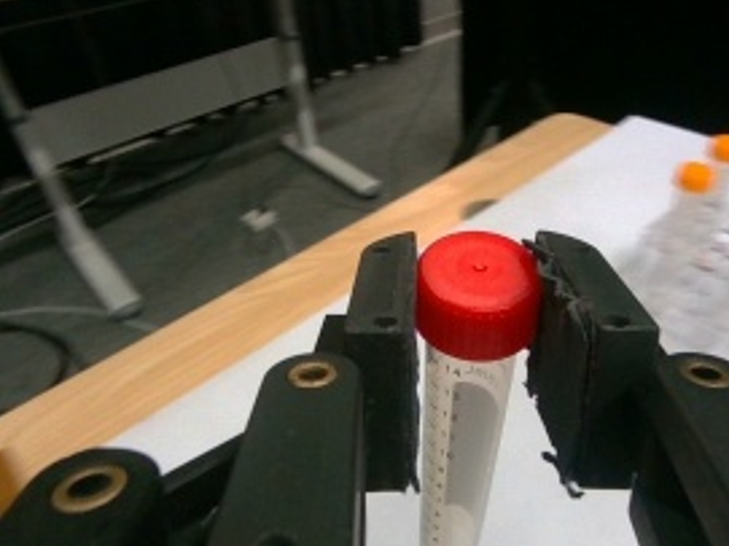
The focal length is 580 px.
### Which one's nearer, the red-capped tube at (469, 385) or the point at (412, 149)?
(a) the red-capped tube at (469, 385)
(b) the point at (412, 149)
(a)

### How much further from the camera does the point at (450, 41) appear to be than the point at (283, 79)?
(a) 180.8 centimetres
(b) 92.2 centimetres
(b)

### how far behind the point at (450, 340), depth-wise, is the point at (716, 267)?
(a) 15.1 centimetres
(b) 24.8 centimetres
(b)

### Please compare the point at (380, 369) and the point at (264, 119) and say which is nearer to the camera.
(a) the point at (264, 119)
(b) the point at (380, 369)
(b)

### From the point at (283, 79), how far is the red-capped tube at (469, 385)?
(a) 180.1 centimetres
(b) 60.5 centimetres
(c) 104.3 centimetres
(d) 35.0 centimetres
(a)

